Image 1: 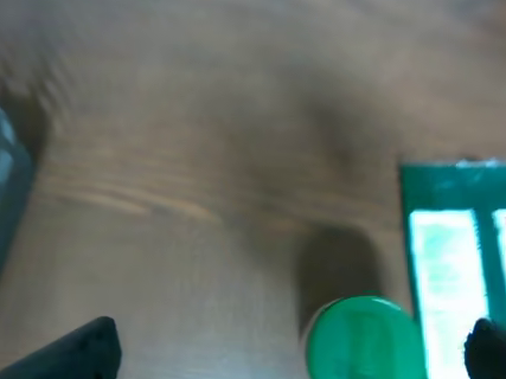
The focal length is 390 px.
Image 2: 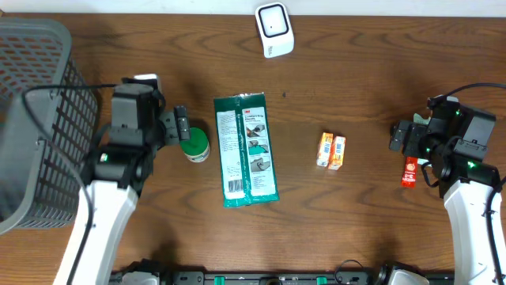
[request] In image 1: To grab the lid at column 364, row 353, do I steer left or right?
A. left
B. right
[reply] B. right
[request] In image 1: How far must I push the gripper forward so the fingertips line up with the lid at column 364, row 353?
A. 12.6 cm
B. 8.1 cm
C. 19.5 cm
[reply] B. 8.1 cm
